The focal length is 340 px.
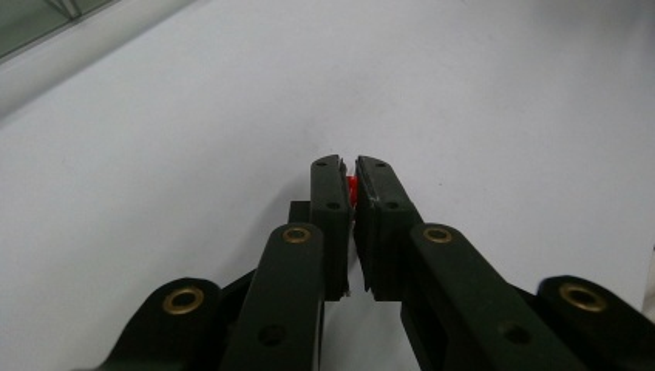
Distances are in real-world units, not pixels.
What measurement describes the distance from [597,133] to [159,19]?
198 mm

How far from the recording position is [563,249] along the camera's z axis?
0.123 m

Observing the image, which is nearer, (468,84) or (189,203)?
(189,203)

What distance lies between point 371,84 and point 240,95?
54 millimetres

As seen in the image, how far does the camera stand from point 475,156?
13.5 centimetres

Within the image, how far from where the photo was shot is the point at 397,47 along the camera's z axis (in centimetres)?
15.4

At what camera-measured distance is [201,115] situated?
12.3 centimetres

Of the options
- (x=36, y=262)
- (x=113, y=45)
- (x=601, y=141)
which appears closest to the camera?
(x=36, y=262)

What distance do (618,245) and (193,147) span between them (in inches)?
6.42

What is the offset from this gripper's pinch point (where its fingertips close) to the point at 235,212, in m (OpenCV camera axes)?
(-0.035, 0.013, 0.002)

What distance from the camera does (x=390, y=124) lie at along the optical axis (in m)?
0.135

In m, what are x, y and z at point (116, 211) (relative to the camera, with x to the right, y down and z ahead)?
(-0.066, 0.008, 0.103)

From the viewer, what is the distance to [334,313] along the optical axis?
10.1cm

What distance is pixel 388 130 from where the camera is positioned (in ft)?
0.437

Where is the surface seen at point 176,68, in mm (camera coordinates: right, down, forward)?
(-59, -46, 130)

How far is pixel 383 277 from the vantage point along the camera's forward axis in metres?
0.079

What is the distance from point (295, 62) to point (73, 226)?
0.098 metres

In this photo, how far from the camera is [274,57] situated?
0.458 ft

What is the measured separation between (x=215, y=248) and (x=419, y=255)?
0.065 m

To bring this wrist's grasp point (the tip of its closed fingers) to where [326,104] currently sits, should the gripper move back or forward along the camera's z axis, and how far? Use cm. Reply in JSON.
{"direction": "forward", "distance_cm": 2.6}

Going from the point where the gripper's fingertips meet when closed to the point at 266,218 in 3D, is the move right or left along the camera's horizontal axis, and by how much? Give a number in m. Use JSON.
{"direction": "left", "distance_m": 0.025}

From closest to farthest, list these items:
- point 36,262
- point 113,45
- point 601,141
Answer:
point 36,262 → point 113,45 → point 601,141

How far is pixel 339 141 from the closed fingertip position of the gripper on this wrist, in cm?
2.3

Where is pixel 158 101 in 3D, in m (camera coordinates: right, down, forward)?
(-0.062, -0.031, 0.122)

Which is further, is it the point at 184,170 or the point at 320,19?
the point at 320,19

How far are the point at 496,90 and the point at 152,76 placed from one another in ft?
0.480

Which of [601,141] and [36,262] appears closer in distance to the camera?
[36,262]
